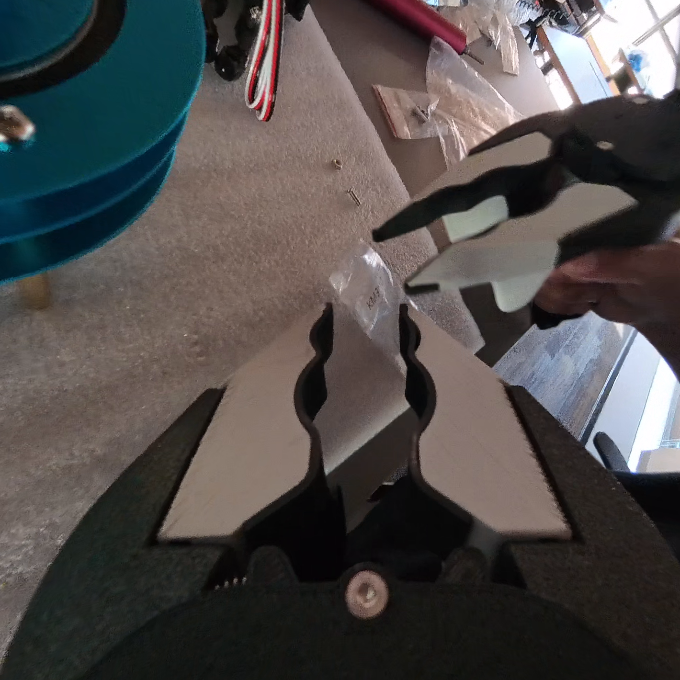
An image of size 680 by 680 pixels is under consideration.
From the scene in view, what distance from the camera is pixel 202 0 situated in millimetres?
178

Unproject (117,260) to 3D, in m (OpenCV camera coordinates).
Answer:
(-0.074, -0.027, 0.138)

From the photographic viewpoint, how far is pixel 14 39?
70 mm

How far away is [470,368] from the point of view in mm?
98

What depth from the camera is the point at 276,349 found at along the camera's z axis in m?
0.11

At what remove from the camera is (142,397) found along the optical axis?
0.13m

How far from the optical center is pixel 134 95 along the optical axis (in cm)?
7.9

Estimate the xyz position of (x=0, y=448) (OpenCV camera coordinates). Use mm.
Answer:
(-88, 29, 109)

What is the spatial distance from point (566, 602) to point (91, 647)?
6.4 centimetres

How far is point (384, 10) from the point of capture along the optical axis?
0.948 feet

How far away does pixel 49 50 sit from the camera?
0.240 ft

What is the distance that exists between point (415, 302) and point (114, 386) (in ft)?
0.48

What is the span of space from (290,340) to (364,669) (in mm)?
80

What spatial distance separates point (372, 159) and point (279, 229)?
0.296 feet

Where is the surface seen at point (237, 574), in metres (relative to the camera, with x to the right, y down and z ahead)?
(-0.016, 0.039, 0.064)

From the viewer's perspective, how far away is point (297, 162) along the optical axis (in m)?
0.20

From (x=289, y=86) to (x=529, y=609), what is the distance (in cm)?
23.8
